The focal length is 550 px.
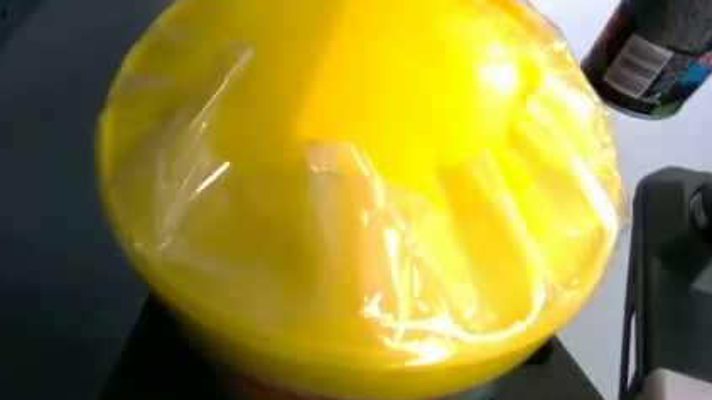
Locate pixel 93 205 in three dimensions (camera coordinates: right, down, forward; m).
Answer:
(-0.145, 0.003, 0.289)

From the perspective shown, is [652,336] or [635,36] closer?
[635,36]

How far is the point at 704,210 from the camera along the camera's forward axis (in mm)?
505

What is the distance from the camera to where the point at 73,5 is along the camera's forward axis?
1.253ft

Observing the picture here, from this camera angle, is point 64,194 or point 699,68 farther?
point 699,68

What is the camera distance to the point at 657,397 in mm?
423

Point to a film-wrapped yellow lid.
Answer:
(360, 159)

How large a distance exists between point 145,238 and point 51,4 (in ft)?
1.322

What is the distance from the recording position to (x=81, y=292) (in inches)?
10.22

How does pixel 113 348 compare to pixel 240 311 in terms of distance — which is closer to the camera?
pixel 240 311

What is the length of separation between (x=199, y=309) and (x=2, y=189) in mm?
287

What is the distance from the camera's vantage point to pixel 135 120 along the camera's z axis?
6.8cm

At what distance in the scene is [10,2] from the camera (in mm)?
349

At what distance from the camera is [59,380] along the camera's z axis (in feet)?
0.770

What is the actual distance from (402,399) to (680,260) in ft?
1.670

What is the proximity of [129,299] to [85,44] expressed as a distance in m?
0.198

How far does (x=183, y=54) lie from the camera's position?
7.2 centimetres

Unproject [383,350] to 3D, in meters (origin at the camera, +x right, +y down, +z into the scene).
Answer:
(0.003, 0.015, 0.055)
